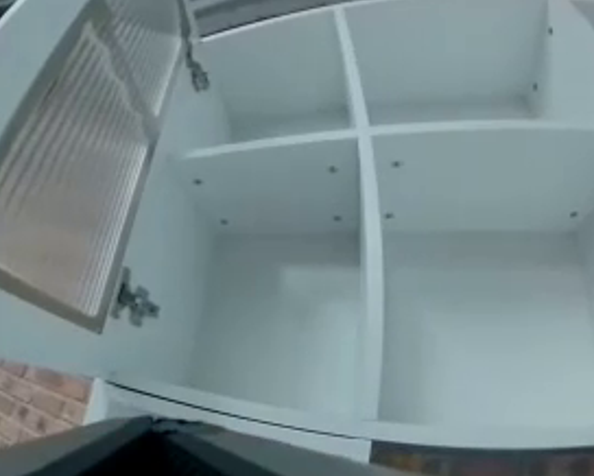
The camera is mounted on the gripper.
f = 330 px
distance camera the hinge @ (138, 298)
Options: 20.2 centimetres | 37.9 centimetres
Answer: 37.9 centimetres
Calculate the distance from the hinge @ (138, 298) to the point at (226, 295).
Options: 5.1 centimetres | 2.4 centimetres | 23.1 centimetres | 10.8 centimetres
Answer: 23.1 centimetres
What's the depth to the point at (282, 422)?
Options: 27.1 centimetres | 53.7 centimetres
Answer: 27.1 centimetres
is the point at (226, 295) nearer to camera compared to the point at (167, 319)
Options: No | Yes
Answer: No
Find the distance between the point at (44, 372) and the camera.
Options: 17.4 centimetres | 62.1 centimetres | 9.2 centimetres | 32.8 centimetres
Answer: 62.1 centimetres
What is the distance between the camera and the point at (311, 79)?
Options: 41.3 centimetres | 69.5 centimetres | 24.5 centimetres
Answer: 69.5 centimetres
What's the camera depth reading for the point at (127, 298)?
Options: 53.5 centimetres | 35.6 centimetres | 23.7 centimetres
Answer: 35.6 centimetres
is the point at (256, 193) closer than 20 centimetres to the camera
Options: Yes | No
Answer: No
